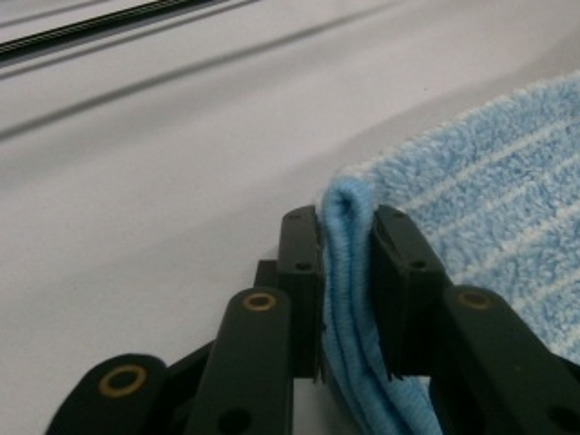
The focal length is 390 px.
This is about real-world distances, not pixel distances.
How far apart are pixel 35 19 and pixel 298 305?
127mm

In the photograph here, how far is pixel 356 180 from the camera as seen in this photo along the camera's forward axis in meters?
0.097

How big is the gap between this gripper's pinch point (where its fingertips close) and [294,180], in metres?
0.024

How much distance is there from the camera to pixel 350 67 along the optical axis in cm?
14.2

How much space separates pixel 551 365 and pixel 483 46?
0.147 m

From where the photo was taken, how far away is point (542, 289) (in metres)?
0.099

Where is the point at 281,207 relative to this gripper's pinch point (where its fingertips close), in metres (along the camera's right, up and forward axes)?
(-0.016, 0.009, 0.006)

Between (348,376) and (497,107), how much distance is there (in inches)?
3.42

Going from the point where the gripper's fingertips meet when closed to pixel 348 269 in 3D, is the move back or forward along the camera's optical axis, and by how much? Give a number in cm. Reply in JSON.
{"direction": "back", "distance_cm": 2.2}

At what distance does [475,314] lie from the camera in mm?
63

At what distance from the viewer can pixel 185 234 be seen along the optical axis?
11.0cm

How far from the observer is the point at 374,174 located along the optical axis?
0.101 metres

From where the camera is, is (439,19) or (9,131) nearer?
(9,131)

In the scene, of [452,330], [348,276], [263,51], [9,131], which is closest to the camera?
[452,330]

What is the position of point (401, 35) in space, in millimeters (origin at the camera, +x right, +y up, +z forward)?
(44, 72, 152)

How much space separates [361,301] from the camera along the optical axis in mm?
88

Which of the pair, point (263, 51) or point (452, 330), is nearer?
point (452, 330)

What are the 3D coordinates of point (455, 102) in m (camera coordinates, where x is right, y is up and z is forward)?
(0.062, 0.043, 0.145)

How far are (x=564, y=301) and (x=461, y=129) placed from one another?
0.053 metres

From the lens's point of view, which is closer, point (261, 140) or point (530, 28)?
point (261, 140)

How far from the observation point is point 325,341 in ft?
0.291

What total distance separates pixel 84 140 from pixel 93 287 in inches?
1.71

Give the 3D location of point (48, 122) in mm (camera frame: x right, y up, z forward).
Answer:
(-70, 28, 114)

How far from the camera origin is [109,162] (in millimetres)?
113

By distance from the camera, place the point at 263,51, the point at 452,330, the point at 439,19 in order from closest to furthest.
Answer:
the point at 452,330 → the point at 263,51 → the point at 439,19

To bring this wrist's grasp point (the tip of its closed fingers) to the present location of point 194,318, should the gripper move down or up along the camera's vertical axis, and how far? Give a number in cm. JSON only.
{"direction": "down", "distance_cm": 2.0}
